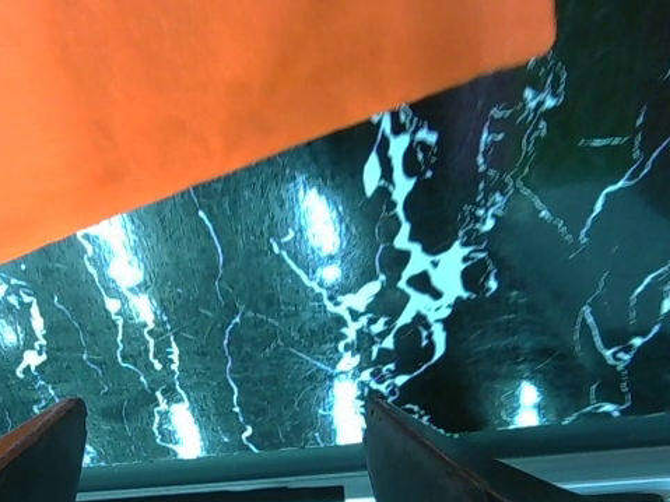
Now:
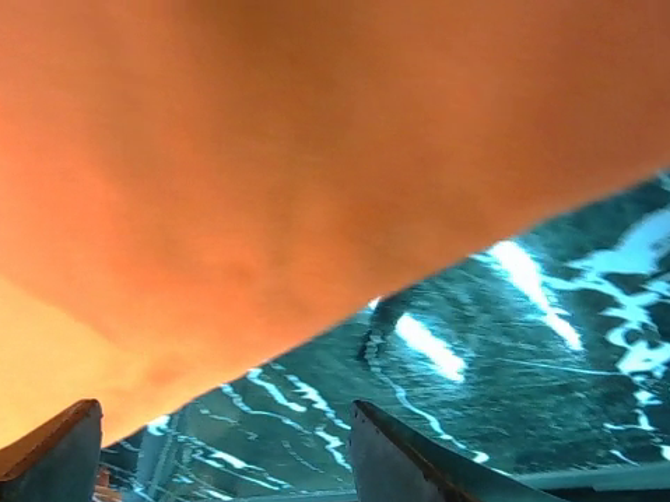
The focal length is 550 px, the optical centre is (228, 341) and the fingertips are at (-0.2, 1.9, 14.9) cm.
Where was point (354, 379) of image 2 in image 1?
[208, 348]
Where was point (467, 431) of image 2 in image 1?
[251, 405]
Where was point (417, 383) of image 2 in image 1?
[242, 360]
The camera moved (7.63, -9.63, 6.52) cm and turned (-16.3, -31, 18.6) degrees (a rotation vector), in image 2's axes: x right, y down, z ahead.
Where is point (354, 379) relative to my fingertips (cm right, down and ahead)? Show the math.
Same point in image 1: (208, 348)
Lens distortion: small
Corrected for the turn = (208, 348) rotated by (16.3, 31, -18.6) degrees = (509, 128)
Shift in y = 128 - 379 = -251 px
Pixels from centre = 128 - 341 = -213 px
Depth = (focal length * move down - pixels from centre * move ahead) / shift = (550 * (-9.63) - (-213) * 6.52) / (-251) = (-5296.5 - (-1388.76)) / (-251) = -3907.74 / (-251) = 15.6 cm
Right of the camera = (x - centre x) * depth / focal length = (354 - 228) * 15.6 / 550 = 3.6 cm
Down from the camera = (y - centre y) * depth / focal length = (379 - 341) * 15.6 / 550 = 1.1 cm
From the fingertips = (right, down, depth) - fingertips = (3.6, 1.1, 15.6) - (-0.2, 1.9, 14.9) = (3.8, -0.8, 0.7) cm
Would the fingertips close on that exact spot? maybe
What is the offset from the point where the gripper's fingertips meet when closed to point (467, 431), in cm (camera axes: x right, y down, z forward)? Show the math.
Same point in image 1: (251, 405)
Lens distortion: small
Corrected for the turn = (251, 405) rotated by (16.3, 31, -18.6) degrees = (585, 173)
Shift in y = 173 - 431 = -258 px
Pixels from centre = 173 - 341 = -168 px
Depth = (focal length * move down - pixels from centre * move ahead) / shift = (550 * (-9.63) - (-168) * 6.52) / (-258) = (-5296.5 - (-1095.36)) / (-258) = -4201.14 / (-258) = 16.3 cm
Right of the camera = (x - centre x) * depth / focal length = (467 - 228) * 16.3 / 550 = 7.1 cm
Down from the camera = (y - centre y) * depth / focal length = (431 - 341) * 16.3 / 550 = 2.7 cm
From the fingertips = (right, down, depth) - fingertips = (7.1, 2.7, 16.3) - (-0.2, 1.9, 14.9) = (7.3, 0.8, 1.4) cm
Would the fingertips close on that exact spot? no
